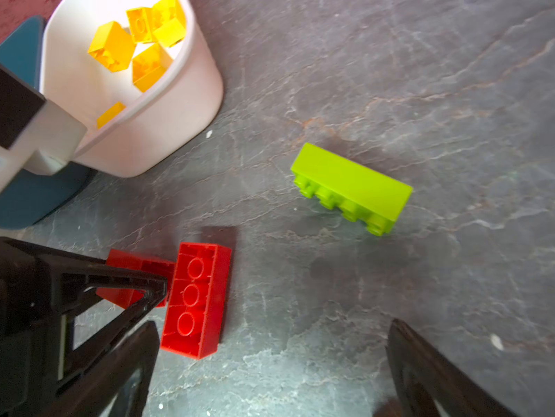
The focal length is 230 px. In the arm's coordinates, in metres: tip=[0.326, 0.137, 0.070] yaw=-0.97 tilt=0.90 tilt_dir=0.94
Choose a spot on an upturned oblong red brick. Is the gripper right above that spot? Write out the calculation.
Upturned oblong red brick: pixel (197, 299)
Spot straight below the gripper: (303, 322)
Offset right in the image ≈ -0.063 m
Offset up in the image ≈ 0.013 m
Image right, in the arm's axes = (cos(yaw), sin(yaw)) = (cos(-0.97), sin(-0.97)) = (0.565, -0.825)
Image up, in the arm's axes = (-sin(yaw), cos(yaw)) = (0.825, 0.565)
Move = offset right · image right + offset up · image up = -0.063 · (0.565, -0.825) + 0.013 · (0.825, 0.565) = (-0.025, 0.059) m
Target = tip + move = (0.326, 0.137) + (-0.025, 0.059) = (0.301, 0.196) m
Distance to move = √((-0.025)² + 0.059²) = 0.064 m
Lined up (within 0.02 m)? 0.064 ≥ 0.02, so no
